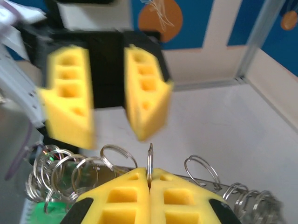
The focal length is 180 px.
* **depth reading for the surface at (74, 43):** 0.125 m.
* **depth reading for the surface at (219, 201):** 0.062 m.
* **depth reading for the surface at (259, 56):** 0.782 m.
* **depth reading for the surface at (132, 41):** 0.130 m.
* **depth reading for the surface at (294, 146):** 0.579 m.
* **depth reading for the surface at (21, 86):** 0.384 m.
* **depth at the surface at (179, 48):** 0.730 m.
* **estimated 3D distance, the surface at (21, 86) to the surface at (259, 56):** 0.868 m.
